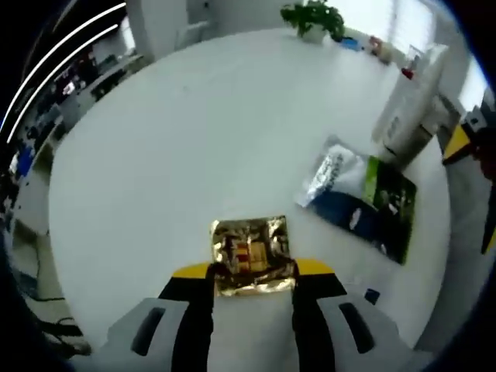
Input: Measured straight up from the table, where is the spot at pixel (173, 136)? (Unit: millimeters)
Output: 0 millimetres
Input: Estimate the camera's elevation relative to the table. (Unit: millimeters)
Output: 146 millimetres
